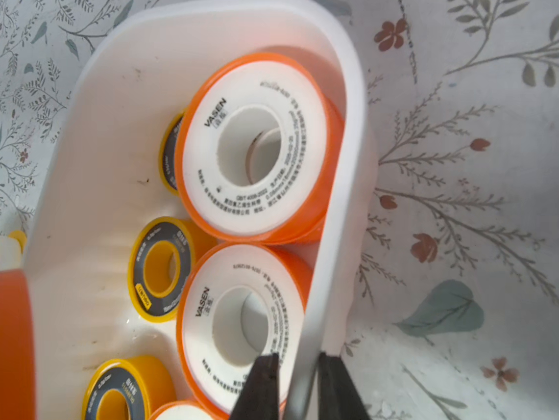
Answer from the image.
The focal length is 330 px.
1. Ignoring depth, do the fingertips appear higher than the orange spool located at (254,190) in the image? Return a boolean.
False.
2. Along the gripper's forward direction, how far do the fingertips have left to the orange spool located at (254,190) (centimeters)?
5 cm more.
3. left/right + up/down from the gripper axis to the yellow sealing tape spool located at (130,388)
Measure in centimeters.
The in-plane displacement from the gripper axis to the yellow sealing tape spool located at (130,388) amounts to 9 cm to the left and 8 cm down.
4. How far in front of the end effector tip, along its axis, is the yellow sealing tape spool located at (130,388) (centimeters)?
The yellow sealing tape spool located at (130,388) is 5 cm ahead.
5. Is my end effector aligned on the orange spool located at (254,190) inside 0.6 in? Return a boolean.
false
